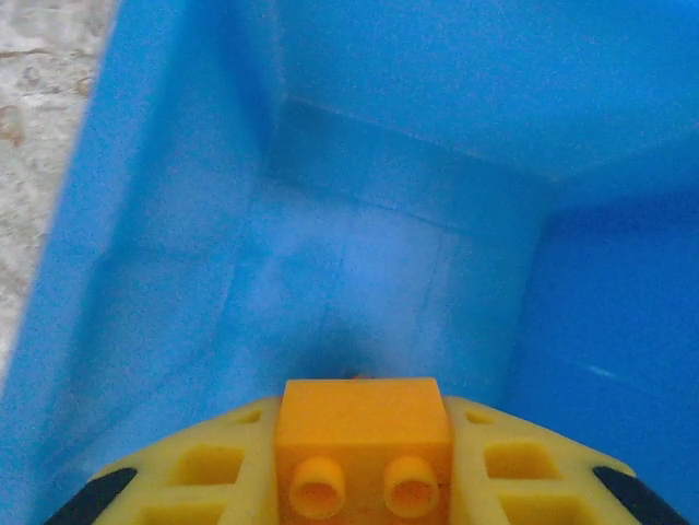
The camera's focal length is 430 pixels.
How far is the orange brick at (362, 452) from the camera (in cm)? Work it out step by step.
Real size: about 2.9 cm
Edge pixels: (275, 452), (451, 452)
Size in pixels = 451 - 275 = 176 px
Distance = focal length * real size / size in pixels = 430 * 2.9 / 176 = 7.1 cm
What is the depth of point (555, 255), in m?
0.179
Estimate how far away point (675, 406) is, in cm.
10.9
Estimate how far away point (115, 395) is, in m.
0.093
